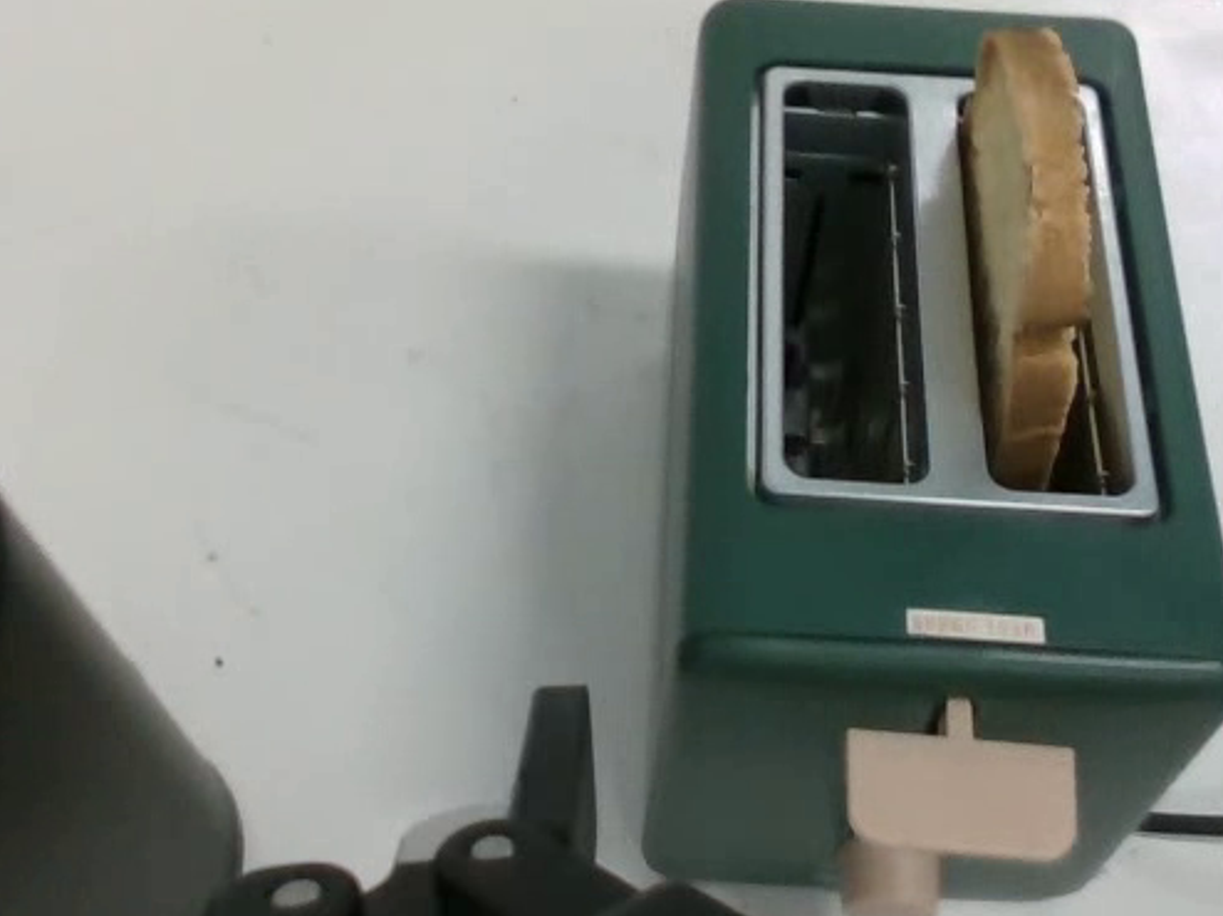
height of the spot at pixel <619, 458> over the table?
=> approx. 0.0 inches
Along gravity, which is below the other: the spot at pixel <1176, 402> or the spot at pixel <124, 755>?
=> the spot at pixel <124, 755>
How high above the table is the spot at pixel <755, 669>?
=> approx. 6.0 inches
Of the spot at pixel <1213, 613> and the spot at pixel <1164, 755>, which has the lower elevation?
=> the spot at pixel <1164, 755>
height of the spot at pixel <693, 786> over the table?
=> approx. 3.3 inches
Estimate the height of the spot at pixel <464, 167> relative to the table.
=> approx. 0.0 inches
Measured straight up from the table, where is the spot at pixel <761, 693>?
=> approx. 5.6 inches
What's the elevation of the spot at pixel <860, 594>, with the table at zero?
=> approx. 6.2 inches
